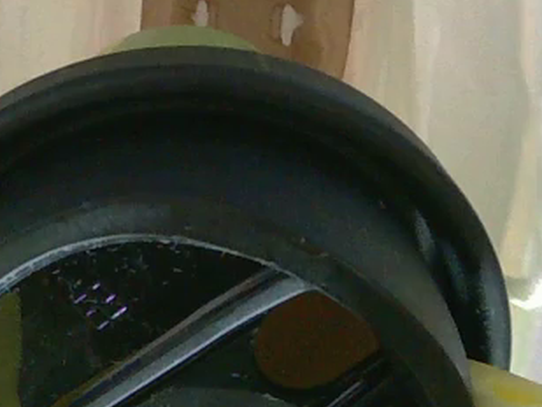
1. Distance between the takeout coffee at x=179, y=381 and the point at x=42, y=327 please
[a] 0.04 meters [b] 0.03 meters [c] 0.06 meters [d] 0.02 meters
d
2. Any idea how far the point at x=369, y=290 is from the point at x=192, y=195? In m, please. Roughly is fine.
0.02 meters
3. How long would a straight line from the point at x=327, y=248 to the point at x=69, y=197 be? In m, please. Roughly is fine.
0.03 meters
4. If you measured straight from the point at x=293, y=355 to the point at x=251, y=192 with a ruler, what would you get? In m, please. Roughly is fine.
0.02 meters
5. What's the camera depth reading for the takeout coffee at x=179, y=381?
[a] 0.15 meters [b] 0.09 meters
b
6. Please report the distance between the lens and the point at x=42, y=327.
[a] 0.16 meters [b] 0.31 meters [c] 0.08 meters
c
